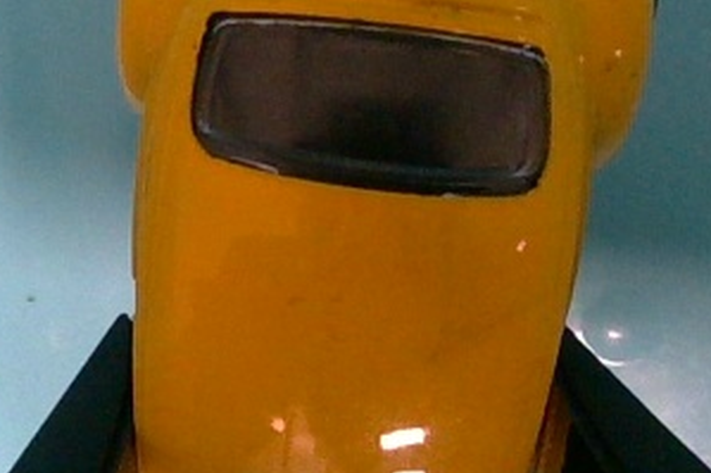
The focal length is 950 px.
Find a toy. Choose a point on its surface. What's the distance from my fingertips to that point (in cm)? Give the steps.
Where the fingertips would meet: pixel (313, 325), depth ≈ 10.2 cm
Toy: pixel (372, 229), depth ≈ 7.2 cm
Forward = object depth − fingertip depth = 7.2 − 10.2 = -3.0 cm
Right of the fingertips ≈ 0.2 cm
Down from the fingertips ≈ -1.3 cm
Distance = √(forward² + right² + down²) = √((-3.0)² + 0.2² + (-1.3)²) = 3.3 cm
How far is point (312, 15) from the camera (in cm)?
7.2
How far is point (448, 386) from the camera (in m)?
0.074
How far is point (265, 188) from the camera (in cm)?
7.3
